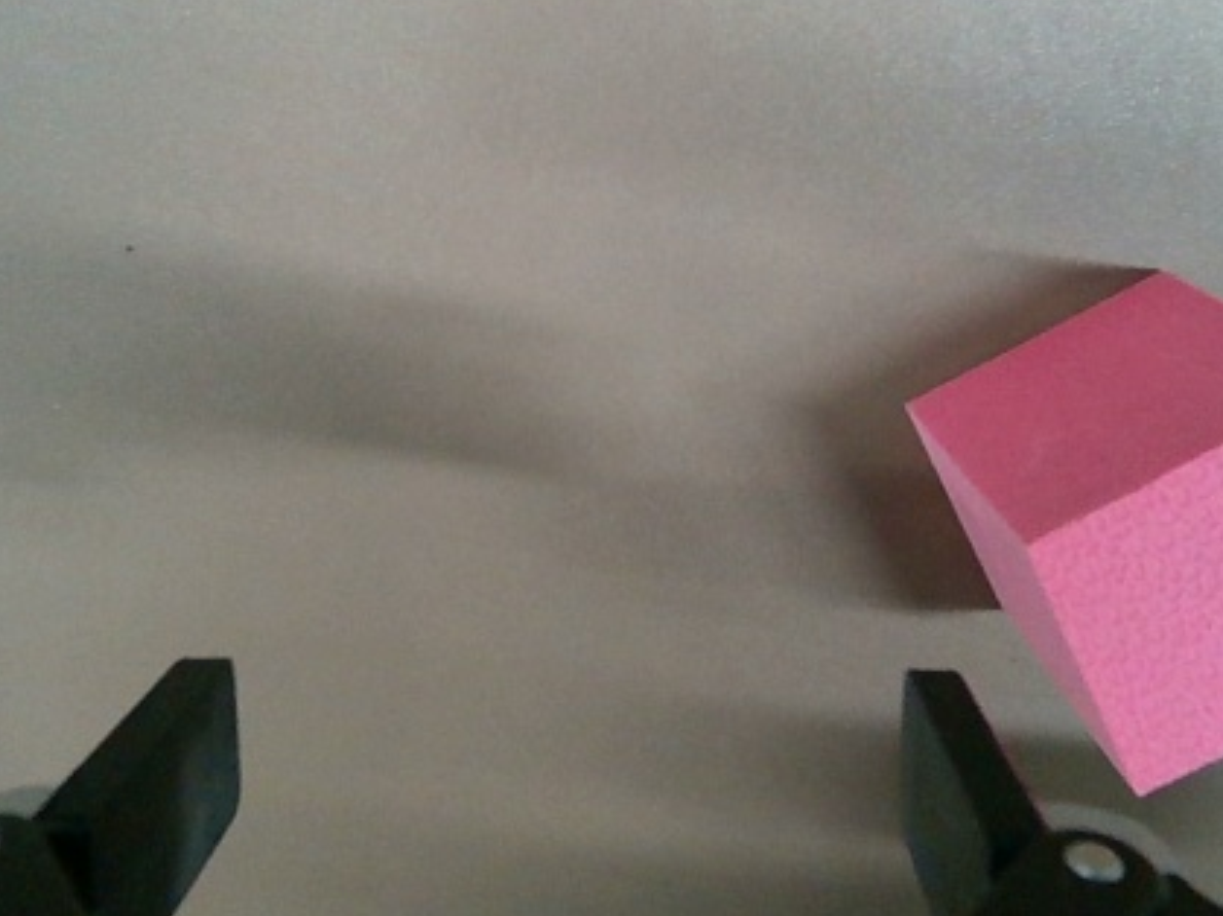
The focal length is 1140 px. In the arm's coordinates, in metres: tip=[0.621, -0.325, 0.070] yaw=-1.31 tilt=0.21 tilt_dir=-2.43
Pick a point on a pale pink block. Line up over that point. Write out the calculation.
Pale pink block: pixel (1169, 476)
Spot straight below the gripper: (558, 496)
Error right in the picture ≈ 0.099 m
Error up in the picture ≈ 0.024 m
Picture right, in the arm's axes = (cos(yaw), sin(yaw)) = (cos(-1.31), sin(-1.31)) = (0.258, -0.966)
Picture up, in the arm's axes = (-sin(yaw), cos(yaw)) = (0.966, 0.258)
Move = error right * picture right + error up * picture up = 0.099 * (0.258, -0.966) + 0.024 * (0.966, 0.258) = (0.049, -0.089) m
Goal = tip + move = (0.621, -0.325) + (0.049, -0.089) = (0.670, -0.414) m
Length of the move = sqrt(0.049^2 + (-0.089)^2) = 0.102 m
Lined up already (within 0.02 m)? 0.102 >= 0.02, so no
